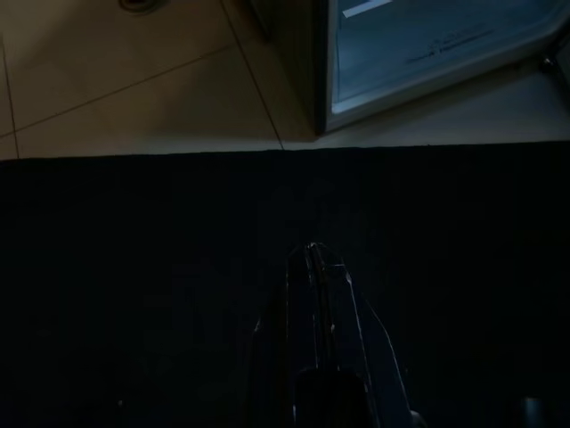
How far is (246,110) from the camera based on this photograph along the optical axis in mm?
812

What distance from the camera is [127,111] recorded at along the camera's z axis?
0.848 m

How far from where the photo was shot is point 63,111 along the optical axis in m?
0.865

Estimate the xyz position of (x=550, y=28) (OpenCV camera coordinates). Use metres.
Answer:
(0.490, -0.348, 0.670)

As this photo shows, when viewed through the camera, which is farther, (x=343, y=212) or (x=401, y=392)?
(x=343, y=212)

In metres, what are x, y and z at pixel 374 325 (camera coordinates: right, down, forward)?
(0.018, 0.024, 0.076)

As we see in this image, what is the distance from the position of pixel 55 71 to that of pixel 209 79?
408 millimetres

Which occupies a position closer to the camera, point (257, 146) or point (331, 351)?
point (331, 351)

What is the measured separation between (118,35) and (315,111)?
1.981 ft

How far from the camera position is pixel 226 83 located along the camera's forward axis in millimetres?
838

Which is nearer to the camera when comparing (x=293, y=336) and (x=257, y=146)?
(x=293, y=336)

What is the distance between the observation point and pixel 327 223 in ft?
2.259

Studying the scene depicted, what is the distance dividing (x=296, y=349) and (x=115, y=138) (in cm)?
88.7

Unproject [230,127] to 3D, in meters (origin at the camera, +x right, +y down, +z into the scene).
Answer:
(-0.132, -0.194, 0.805)

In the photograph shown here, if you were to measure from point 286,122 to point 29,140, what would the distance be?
0.620m

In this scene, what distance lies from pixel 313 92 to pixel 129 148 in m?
0.463

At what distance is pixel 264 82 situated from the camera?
0.826 m

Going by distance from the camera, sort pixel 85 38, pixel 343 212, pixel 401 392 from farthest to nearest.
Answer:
1. pixel 85 38
2. pixel 343 212
3. pixel 401 392

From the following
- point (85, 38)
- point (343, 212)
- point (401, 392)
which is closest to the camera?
point (401, 392)

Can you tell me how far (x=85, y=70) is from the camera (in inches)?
35.01

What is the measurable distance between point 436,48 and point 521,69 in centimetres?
25.5

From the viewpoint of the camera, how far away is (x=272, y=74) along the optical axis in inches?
32.65

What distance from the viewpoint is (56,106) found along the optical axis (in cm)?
87.1
